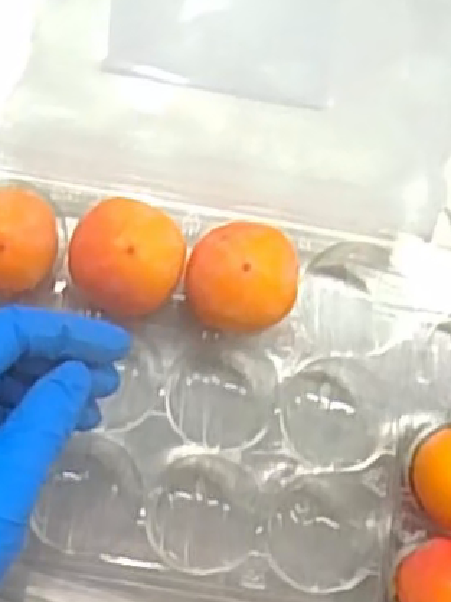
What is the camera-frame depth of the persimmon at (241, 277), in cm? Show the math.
Edges: (183, 278), (298, 278)
Physical size parallel to the image plane: about 4.4 cm
Size in pixels = 298 - 183 = 115 px
Focal length: about 950 px
Depth = focal length * physical size / size in pixels = 950 * 4.4 / 115 = 36.3 cm
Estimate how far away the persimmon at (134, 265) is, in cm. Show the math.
Edges: (126, 197), (126, 318)
Physical size parallel to the image plane: about 4.6 cm
Size in pixels = 318 - 197 = 121 px
Depth = focal length * physical size / size in pixels = 950 * 4.6 / 121 = 36.1 cm
